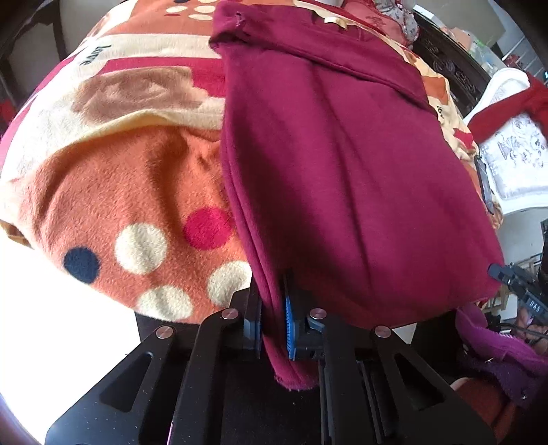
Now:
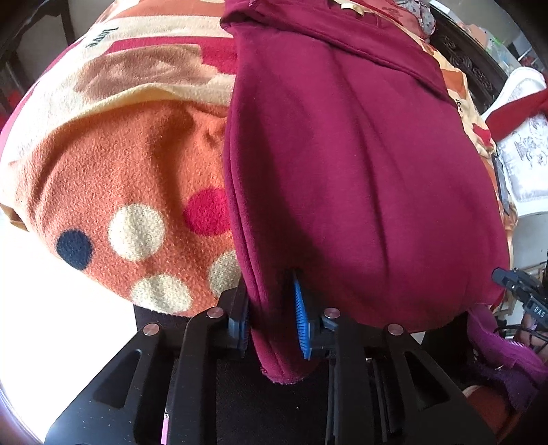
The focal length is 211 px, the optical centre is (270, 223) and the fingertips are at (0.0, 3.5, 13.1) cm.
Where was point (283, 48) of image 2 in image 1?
[267, 68]
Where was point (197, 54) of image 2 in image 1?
[188, 76]
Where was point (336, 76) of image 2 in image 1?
[317, 94]
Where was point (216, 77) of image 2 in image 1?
[206, 101]
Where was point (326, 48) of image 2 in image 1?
[308, 66]
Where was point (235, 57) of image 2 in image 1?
[223, 79]
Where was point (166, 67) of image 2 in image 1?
[159, 89]
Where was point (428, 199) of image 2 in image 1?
[410, 206]
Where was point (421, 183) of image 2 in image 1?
[402, 190]
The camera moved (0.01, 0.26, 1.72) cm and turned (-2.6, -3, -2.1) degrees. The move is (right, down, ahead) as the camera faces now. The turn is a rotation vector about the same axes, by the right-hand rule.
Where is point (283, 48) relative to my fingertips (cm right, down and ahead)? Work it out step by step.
Same point in image 1: (267, 68)
Lens distortion: too large to triangulate
Depth ≈ 15.4 cm
Right of the camera ≈ 1.2 cm
Down from the camera ≈ -17.1 cm
From the fingertips = (right, down, depth) - fingertips = (1.2, -17.1, 15.4) - (0.0, 3.5, 13.1) = (1.2, -20.6, 2.3) cm
Would the fingertips close on that exact spot? no
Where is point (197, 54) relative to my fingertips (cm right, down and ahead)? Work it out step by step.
Same point in image 1: (188, 76)
Lens distortion: too large to triangulate
Depth ≈ 14.5 cm
Right of the camera ≈ -7.0 cm
Down from the camera ≈ -16.3 cm
From the fingertips = (right, down, depth) - fingertips = (-7.0, -16.3, 14.5) - (0.0, 3.5, 13.1) = (-7.0, -19.8, 1.4) cm
Would the fingertips close on that exact spot? no
